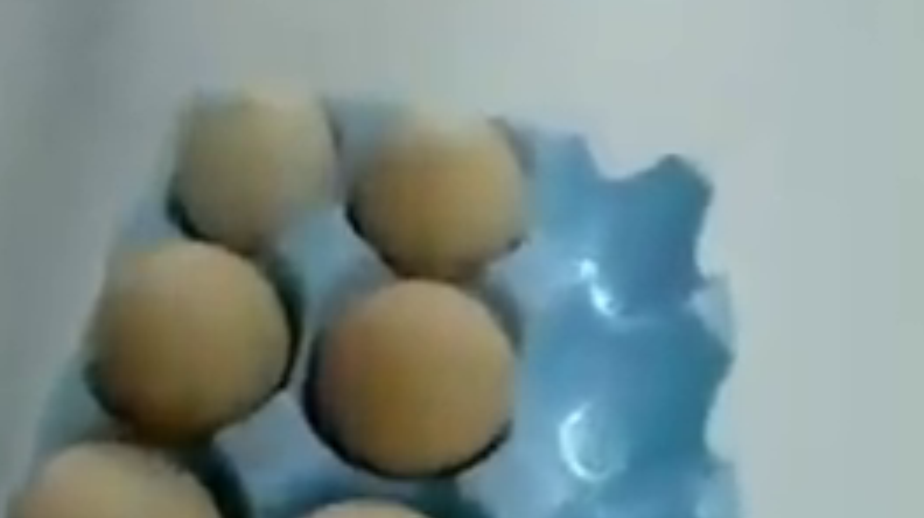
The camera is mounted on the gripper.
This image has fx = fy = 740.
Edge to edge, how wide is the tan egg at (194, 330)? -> 0.040 m
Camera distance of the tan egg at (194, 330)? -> 0.133 m
